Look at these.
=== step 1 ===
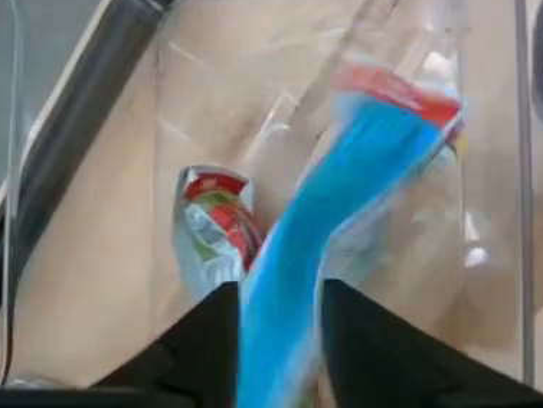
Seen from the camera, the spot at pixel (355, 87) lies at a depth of 22.0 centimeters.
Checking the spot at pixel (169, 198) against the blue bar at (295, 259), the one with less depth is the blue bar at (295, 259).
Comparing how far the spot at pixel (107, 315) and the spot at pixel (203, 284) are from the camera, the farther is the spot at pixel (107, 315).
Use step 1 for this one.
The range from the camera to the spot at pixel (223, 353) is 7.8 centimeters.
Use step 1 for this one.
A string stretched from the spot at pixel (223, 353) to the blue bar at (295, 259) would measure 7.5 centimeters.
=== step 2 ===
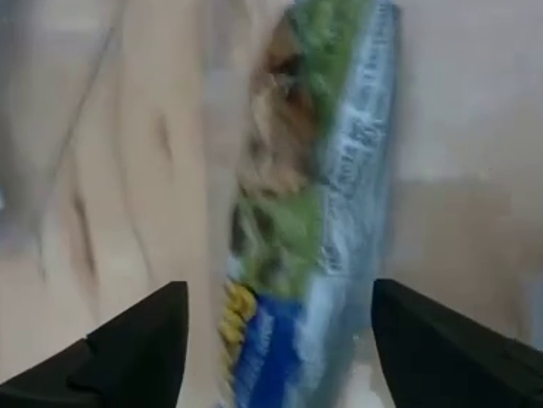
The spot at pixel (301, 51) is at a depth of 10.3 centimeters.
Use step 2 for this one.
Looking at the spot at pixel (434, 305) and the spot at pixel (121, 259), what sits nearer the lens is the spot at pixel (434, 305).
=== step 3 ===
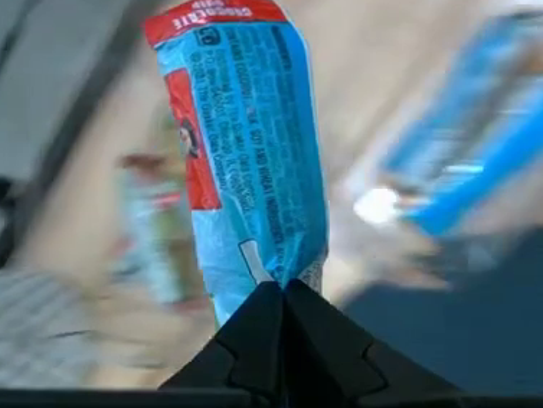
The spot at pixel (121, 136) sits 42.0 centimeters from the camera.
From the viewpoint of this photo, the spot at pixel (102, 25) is 42.4 centimeters away.
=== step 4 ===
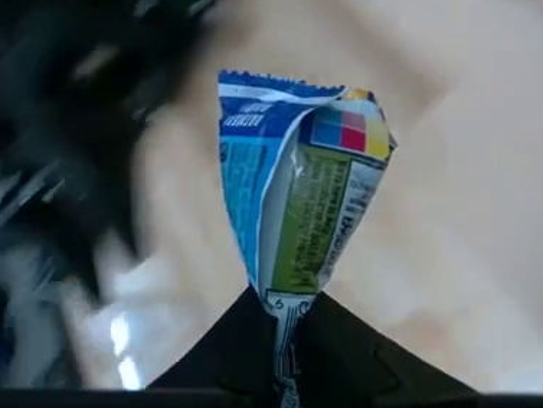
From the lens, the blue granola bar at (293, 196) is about 8.3 centimeters away.
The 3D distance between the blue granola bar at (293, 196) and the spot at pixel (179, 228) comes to 32.8 centimeters.
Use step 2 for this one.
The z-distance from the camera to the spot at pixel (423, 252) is 11.8 centimeters.
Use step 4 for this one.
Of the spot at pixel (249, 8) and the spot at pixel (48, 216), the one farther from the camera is the spot at pixel (249, 8).
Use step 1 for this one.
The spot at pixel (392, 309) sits 20.7 centimeters from the camera.
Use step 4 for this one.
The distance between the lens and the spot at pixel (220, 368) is 6.4 centimeters.
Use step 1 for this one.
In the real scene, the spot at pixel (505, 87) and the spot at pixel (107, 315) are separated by 23.1 centimeters, point to point.
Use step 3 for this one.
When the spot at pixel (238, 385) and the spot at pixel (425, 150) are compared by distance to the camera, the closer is the spot at pixel (238, 385).
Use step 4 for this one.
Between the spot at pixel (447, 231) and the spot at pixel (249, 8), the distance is 21.7 centimeters.
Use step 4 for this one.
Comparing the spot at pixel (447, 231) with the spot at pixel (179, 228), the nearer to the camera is the spot at pixel (447, 231).
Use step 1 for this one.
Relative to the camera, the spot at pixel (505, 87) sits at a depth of 20.5 centimeters.
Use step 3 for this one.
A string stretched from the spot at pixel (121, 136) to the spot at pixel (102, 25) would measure 10.4 centimeters.
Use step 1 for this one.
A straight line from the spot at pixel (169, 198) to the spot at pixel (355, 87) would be 11.2 centimeters long.
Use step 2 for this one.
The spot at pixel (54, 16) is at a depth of 15.1 centimeters.
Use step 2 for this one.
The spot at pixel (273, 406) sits 11.0 centimeters from the camera.
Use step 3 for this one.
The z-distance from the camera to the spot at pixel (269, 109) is 10.5 centimeters.
